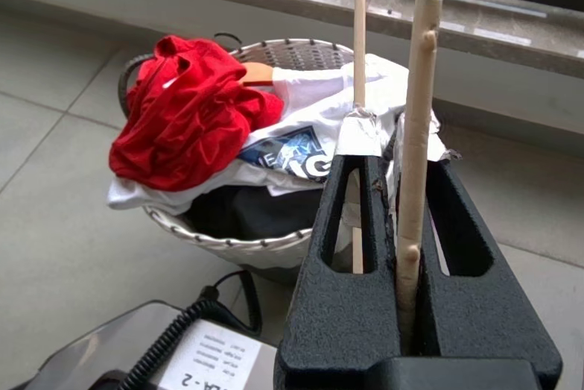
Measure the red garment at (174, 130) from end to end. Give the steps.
Physical span ≈ 20.3 cm
Edge pixels: (131, 179), (236, 61)
Apparent span = √((236 - 131)² + (179 - 61)²) = 158 px
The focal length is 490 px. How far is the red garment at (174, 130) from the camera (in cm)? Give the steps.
Depth = focal length · physical span / apparent span = 490 · 20.3 / 158 = 63.0 cm
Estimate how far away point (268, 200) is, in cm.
63.4
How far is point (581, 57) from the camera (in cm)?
78.7
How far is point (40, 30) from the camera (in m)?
1.313
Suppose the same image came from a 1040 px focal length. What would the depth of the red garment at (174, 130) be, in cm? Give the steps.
Depth = focal length · physical span / apparent span = 1040 · 20.3 / 158 = 133.6 cm
